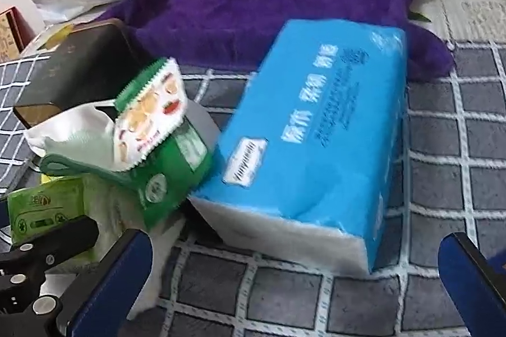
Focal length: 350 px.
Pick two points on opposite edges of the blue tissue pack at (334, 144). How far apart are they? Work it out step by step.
True size ≈ 8.8 cm
Edges: (227, 125), (393, 155)
Size in pixels = sqrt((393 - 227)^2 + (155 - 125)^2) = 169 px
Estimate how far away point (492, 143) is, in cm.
21.3
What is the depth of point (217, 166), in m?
0.167
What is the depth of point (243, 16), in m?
0.359
